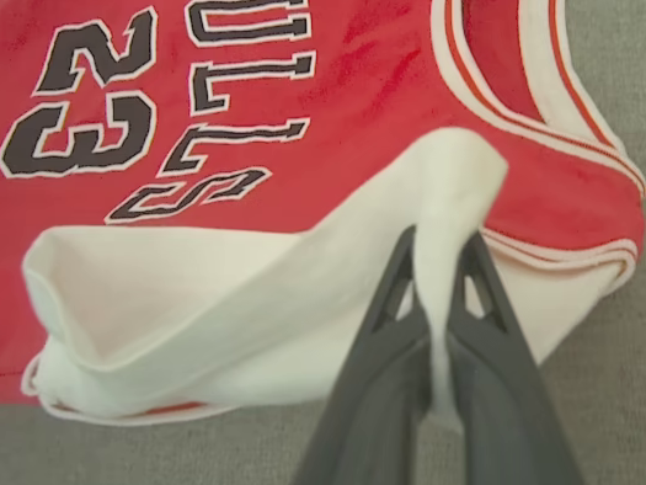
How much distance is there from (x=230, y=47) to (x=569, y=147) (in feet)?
0.561

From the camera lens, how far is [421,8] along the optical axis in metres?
0.270

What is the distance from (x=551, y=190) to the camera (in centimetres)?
20.2

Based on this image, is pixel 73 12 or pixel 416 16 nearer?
pixel 416 16

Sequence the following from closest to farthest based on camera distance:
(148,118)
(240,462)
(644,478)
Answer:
(644,478)
(240,462)
(148,118)

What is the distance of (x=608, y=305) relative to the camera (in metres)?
0.203

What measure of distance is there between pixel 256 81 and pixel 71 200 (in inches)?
3.93

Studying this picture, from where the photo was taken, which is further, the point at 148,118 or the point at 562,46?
the point at 148,118

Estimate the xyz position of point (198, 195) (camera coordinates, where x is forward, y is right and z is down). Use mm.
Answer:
(270, -50, -20)

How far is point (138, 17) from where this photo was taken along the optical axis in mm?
335

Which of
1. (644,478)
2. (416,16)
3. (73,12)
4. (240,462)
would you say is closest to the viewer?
(644,478)

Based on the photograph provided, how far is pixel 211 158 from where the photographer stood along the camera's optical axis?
282 millimetres

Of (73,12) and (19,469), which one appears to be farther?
(73,12)

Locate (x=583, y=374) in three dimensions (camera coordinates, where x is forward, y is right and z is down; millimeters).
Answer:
(198, 90, 47)

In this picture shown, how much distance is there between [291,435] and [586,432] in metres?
0.107

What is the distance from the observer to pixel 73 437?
0.266m

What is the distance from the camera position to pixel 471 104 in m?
0.237

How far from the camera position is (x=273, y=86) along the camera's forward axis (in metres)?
0.286

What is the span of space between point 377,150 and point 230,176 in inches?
2.59

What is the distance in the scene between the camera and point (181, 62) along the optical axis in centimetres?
31.3

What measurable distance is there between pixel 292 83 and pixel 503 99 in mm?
98

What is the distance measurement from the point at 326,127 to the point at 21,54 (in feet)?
0.631

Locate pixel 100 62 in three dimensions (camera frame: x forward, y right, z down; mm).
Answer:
(336, -111, -92)
